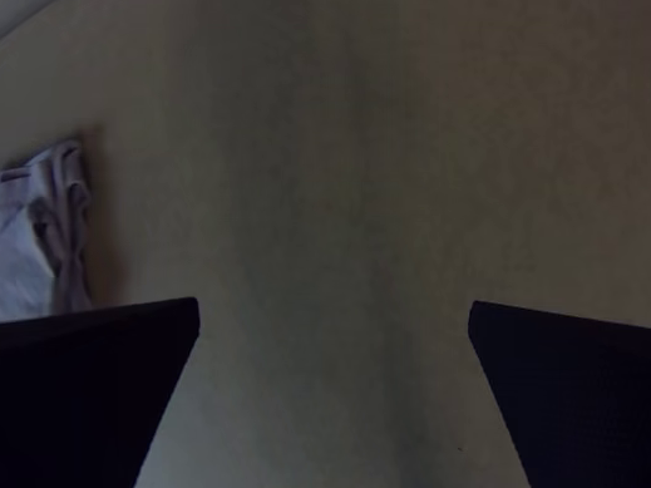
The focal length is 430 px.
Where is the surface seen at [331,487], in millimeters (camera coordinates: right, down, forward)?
(3, 167, 262)

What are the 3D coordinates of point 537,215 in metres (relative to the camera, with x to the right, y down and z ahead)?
(0.128, -0.015, 0.238)

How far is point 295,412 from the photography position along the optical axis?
0.887ft

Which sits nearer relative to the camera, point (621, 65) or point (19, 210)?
point (621, 65)

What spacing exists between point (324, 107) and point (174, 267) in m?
0.155

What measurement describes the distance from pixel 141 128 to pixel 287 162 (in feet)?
0.438

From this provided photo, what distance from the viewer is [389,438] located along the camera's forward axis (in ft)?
0.834

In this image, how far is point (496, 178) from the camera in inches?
9.67

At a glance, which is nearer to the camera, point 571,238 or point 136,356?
point 136,356

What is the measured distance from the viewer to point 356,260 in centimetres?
26.6

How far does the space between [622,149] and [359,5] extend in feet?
0.680

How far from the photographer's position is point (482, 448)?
23.9 cm

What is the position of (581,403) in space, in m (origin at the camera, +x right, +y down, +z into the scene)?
(0.044, 0.029, 0.062)

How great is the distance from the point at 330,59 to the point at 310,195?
96 millimetres

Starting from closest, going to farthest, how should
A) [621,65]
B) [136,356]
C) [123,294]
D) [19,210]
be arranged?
[136,356] < [621,65] < [123,294] < [19,210]

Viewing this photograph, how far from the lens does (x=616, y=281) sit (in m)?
0.222

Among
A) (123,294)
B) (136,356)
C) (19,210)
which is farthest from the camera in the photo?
(19,210)

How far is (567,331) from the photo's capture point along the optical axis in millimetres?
68

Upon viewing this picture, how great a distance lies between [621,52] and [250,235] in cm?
28.8

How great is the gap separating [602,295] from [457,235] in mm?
102

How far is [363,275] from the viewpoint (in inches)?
10.40

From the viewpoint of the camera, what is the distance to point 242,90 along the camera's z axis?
11.52 inches
